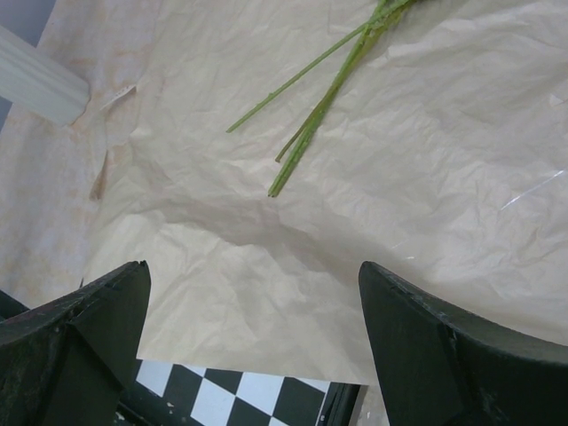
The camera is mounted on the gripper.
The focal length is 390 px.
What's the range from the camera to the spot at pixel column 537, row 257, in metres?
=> 0.276
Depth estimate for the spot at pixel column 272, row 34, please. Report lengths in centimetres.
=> 45.0
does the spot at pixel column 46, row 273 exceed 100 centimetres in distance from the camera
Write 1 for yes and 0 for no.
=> 0
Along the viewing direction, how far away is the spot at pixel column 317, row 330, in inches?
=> 11.6
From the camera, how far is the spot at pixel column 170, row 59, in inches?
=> 20.1
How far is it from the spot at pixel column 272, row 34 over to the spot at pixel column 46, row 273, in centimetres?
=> 43.4
